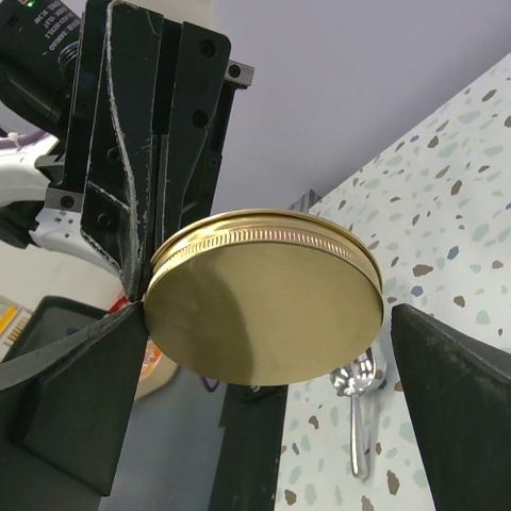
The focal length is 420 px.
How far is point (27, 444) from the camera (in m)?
0.077
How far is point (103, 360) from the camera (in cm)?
11.0
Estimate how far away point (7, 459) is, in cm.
7.1
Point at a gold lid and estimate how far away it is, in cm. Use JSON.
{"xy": [265, 297], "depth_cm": 12.6}
